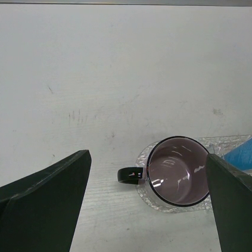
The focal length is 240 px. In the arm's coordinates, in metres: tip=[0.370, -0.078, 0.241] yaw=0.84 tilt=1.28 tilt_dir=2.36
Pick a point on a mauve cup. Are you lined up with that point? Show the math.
Mauve cup: pixel (178, 173)
Going straight down, the gripper lands at: (127, 197)
Gap right in the image ≈ 0.076 m
Gap up in the image ≈ 0.039 m
Image right, in the arm's axes = (cos(yaw), sin(yaw)) = (cos(0.84), sin(0.84)) = (0.667, 0.745)
Image up, in the arm's axes = (-sin(yaw), cos(yaw)) = (-0.745, 0.667)
Move = gap right × image right + gap up × image up = 0.076 × (0.667, 0.745) + 0.039 × (-0.745, 0.667) = (0.022, 0.083) m
Goal = tip + move = (0.370, -0.078) + (0.022, 0.083) = (0.392, 0.005) m
Distance to move = √(0.022² + 0.083²) = 0.086 m
Lined up (within 0.02 m)? 0.086 ≥ 0.02, so no
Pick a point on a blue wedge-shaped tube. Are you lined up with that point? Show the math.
Blue wedge-shaped tube: pixel (248, 158)
Going straight down, the gripper lands at: (127, 197)
Gap right in the image ≈ 0.132 m
Gap up in the image ≈ 0.035 m
Image right, in the arm's axes = (cos(yaw), sin(yaw)) = (cos(0.84), sin(0.84)) = (0.667, 0.745)
Image up, in the arm's axes = (-sin(yaw), cos(yaw)) = (-0.745, 0.667)
Move = gap right × image right + gap up × image up = 0.132 × (0.667, 0.745) + 0.035 × (-0.745, 0.667) = (0.062, 0.122) m
Goal = tip + move = (0.370, -0.078) + (0.062, 0.122) = (0.432, 0.044) m
Distance to move = √(0.062² + 0.122²) = 0.137 m
Lined up (within 0.02 m)? 0.137 ≥ 0.02, so no
